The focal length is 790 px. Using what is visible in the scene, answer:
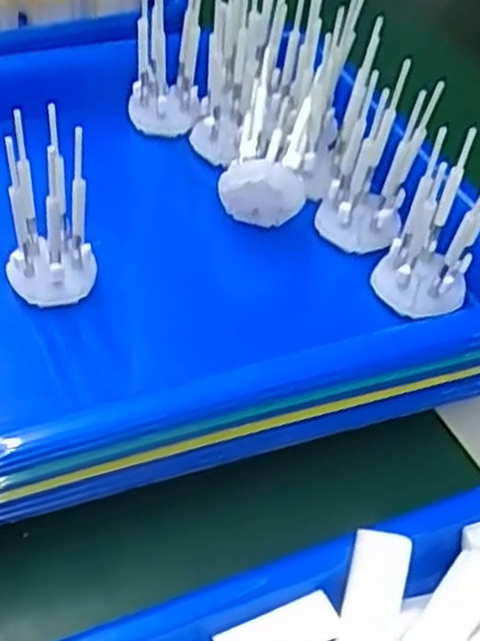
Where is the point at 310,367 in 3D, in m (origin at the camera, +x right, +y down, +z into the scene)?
(0.025, 0.019, 0.302)

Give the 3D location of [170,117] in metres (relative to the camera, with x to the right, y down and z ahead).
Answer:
(-0.039, -0.104, 0.442)

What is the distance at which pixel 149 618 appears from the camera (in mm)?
257

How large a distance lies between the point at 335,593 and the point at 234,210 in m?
0.186

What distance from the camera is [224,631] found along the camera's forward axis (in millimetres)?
269

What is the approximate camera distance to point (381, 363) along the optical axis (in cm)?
31.8

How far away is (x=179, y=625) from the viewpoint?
261 millimetres

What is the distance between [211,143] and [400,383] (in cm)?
17.1

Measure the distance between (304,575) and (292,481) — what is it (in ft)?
0.253

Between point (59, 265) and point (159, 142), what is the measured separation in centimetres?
14.3

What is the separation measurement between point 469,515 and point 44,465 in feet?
0.548

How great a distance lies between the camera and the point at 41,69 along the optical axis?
0.433 m

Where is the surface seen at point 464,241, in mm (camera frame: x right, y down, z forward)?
(88, -29, 345)

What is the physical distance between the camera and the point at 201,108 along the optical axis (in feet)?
1.423

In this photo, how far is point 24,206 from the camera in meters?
0.328

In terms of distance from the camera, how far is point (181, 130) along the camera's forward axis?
1.468 feet

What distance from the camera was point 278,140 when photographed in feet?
1.359
